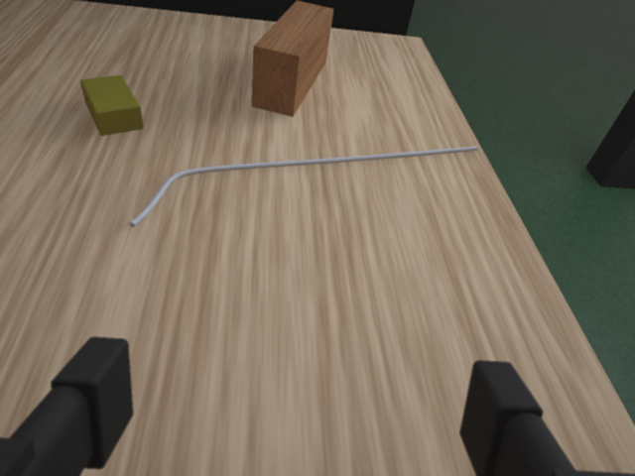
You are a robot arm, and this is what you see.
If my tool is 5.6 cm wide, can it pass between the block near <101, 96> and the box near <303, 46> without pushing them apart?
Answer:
Yes.
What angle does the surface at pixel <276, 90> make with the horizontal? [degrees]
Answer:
90
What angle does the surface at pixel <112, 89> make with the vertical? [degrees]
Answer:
90
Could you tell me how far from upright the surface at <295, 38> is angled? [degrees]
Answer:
90
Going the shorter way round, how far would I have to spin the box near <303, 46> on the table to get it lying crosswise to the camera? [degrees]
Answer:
76
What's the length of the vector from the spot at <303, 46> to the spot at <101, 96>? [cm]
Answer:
20.9
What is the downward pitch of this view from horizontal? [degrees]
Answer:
43
